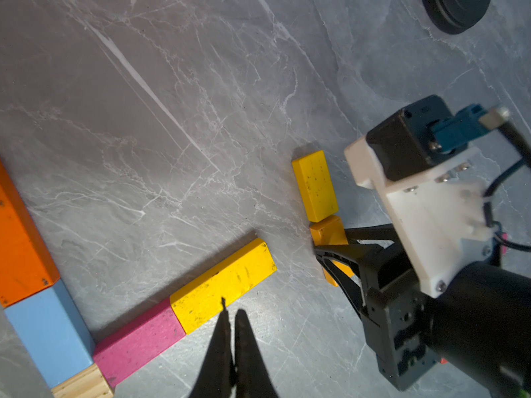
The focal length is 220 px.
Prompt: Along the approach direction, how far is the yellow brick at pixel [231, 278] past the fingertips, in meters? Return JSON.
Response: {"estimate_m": 0.078}

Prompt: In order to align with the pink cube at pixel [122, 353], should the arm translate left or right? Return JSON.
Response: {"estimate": "left"}

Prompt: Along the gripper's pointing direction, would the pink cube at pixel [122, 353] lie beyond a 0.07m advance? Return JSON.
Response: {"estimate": false}

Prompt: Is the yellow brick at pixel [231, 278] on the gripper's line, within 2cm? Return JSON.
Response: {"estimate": false}

